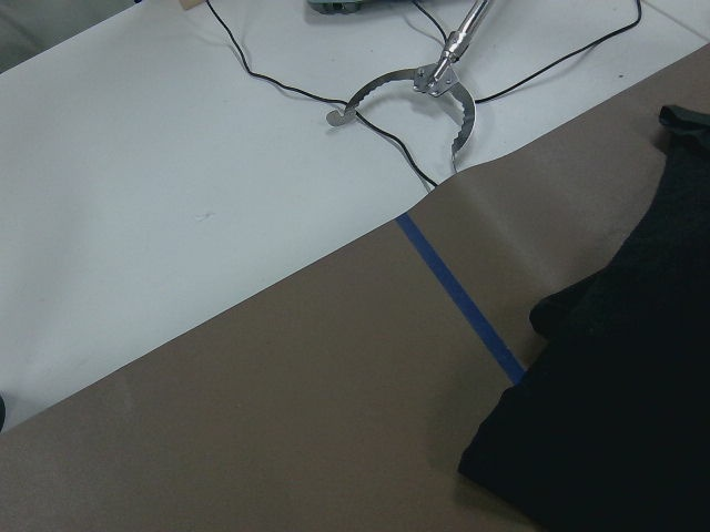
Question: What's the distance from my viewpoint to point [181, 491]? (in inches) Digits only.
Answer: 12.6

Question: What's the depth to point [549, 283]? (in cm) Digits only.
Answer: 33.6

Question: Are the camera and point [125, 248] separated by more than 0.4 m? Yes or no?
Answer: Yes.

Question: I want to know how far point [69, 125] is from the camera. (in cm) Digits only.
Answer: 70.7

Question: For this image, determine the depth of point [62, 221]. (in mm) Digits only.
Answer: 615

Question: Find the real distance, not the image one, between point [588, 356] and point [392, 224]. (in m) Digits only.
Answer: 0.162

